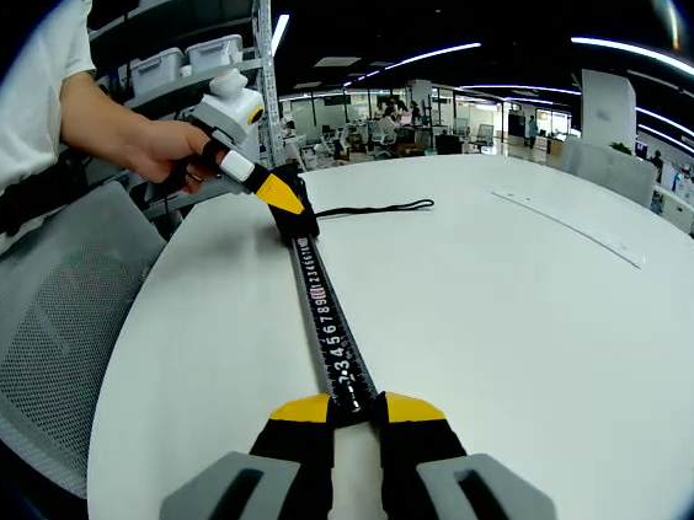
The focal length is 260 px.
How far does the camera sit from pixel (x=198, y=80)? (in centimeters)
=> 75.6 cm
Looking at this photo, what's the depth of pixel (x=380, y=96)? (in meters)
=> 5.282 m
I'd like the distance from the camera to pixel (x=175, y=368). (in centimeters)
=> 14.9 cm
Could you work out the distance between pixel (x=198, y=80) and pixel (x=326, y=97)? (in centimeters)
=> 547.6 cm
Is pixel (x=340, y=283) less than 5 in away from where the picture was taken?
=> No
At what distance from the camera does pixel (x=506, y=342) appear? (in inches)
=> 5.6 in
